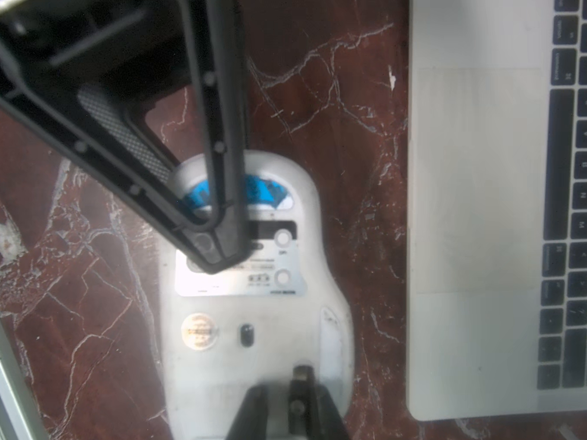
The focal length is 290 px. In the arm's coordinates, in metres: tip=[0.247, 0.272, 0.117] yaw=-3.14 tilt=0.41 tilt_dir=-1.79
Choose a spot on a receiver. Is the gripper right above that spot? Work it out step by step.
Receiver: pixel (301, 384)
Going straight down, the gripper lands at: (286, 400)
Offset right in the image: about 0.004 m
Offset up in the image: about 0.007 m
Image right, in the arm's axes = (cos(yaw), sin(yaw)) = (cos(-3.14), sin(-3.14)) = (-1.000, -0.002)
Image up, in the arm's axes = (-sin(yaw), cos(yaw)) = (0.002, -1.000)
Move = offset right * image right + offset up * image up = 0.004 * (-1.000, -0.002) + 0.007 * (0.002, -1.000) = (-0.004, -0.007) m
New position = tip + move = (0.247, 0.272) + (-0.004, -0.007) = (0.243, 0.265) m
Distance to move = sqrt((-0.004)^2 + (-0.007)^2) = 0.008 m
Lined up (within 0.02 m)? 0.008 < 0.02, so yes
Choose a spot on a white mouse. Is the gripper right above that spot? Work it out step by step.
White mouse: pixel (254, 321)
Going straight down, the gripper lands at: (286, 400)
Offset right in the image: about -0.011 m
Offset up in the image: about 0.025 m
Image right, in the arm's axes = (cos(yaw), sin(yaw)) = (cos(-3.14), sin(-3.14)) = (-1.000, -0.002)
Image up, in the arm's axes = (-sin(yaw), cos(yaw)) = (0.002, -1.000)
Move = offset right * image right + offset up * image up = -0.011 * (-1.000, -0.002) + 0.025 * (0.002, -1.000) = (0.011, -0.025) m
New position = tip + move = (0.247, 0.272) + (0.011, -0.025) = (0.258, 0.247) m
Distance to move = sqrt(0.011^2 + (-0.025)^2) = 0.027 m
Lined up (within 0.02 m)? 0.027 >= 0.02, so no
